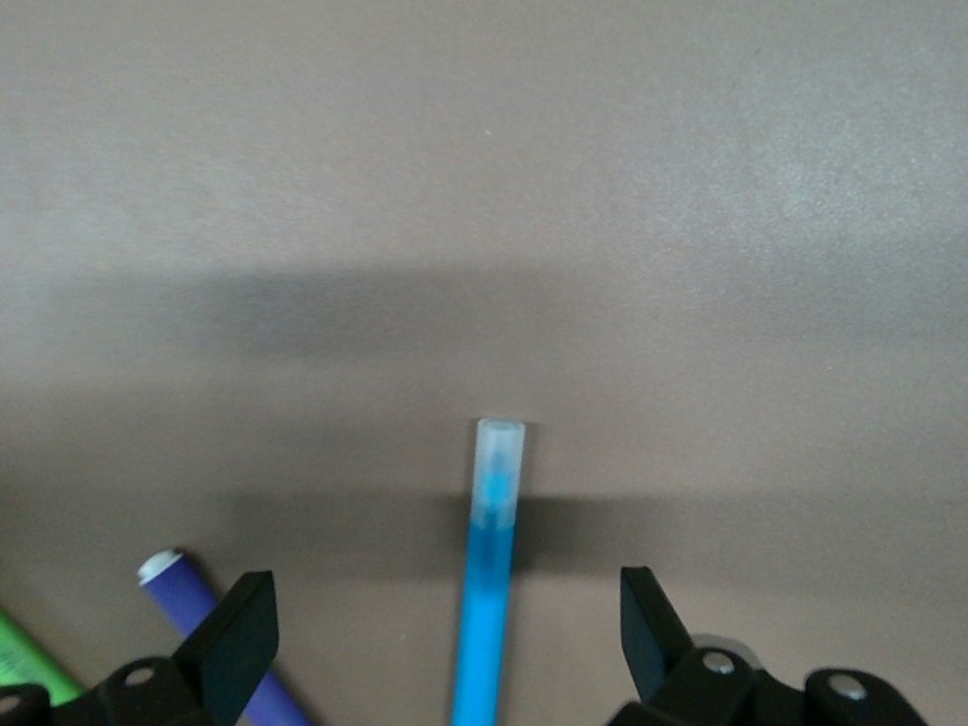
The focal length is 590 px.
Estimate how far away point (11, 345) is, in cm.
21.7
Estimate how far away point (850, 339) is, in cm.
17.9
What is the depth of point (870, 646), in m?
0.197
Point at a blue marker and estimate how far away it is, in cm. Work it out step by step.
Location: (493, 604)
Edges: (465, 571), (510, 575)
Apparent size = √((510 - 465)² + (575 - 571)²) = 45 px
Actual size ≈ 1.6 cm
Depth = focal length × actual size / apparent size = 590 × 1.6 / 45 = 21.0 cm
